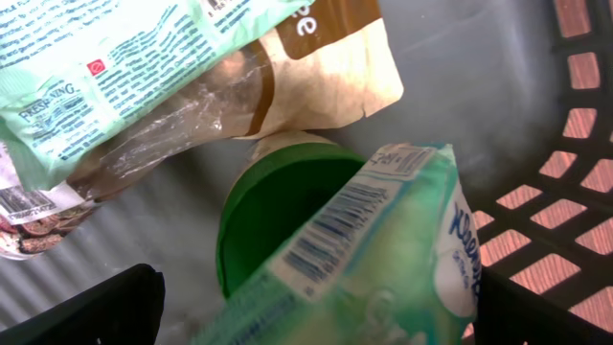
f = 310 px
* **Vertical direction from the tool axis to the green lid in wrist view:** up
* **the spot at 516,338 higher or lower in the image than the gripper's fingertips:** lower
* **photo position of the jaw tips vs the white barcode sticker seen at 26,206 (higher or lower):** lower
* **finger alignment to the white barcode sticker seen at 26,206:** left: 118 millimetres, up: 2 millimetres
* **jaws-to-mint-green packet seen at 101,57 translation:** left: 72 millimetres, up: 61 millimetres, forward: 45 millimetres
